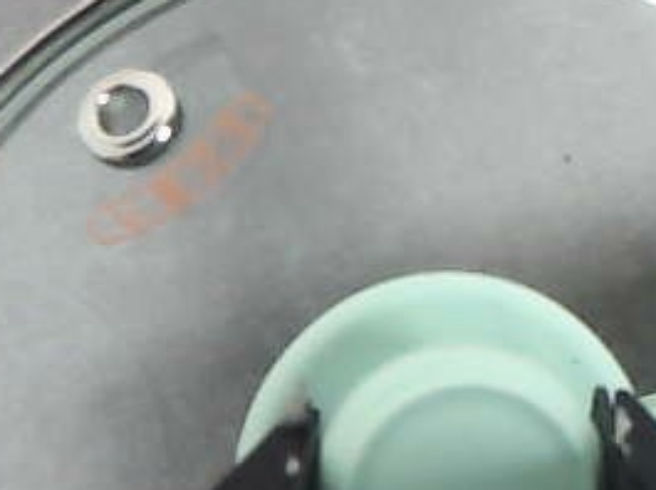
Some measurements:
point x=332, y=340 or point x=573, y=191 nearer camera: point x=332, y=340
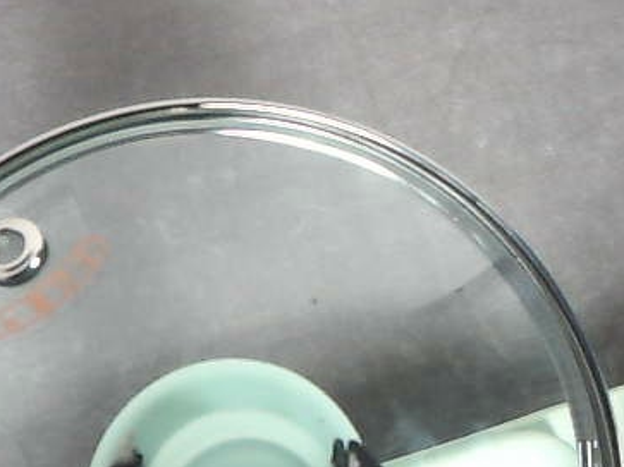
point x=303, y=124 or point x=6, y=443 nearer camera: point x=303, y=124
